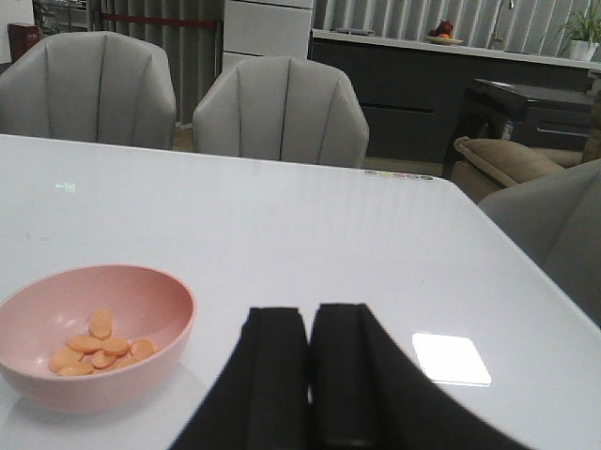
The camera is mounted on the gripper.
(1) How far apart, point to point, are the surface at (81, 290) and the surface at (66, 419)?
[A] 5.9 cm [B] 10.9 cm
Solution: B
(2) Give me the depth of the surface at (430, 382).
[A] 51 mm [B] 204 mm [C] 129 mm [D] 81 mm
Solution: D
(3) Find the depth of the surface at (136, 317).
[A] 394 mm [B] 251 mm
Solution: A
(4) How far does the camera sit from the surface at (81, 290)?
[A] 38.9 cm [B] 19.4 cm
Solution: A
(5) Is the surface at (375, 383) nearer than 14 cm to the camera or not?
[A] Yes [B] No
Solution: A
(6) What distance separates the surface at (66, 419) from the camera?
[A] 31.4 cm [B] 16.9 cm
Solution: A
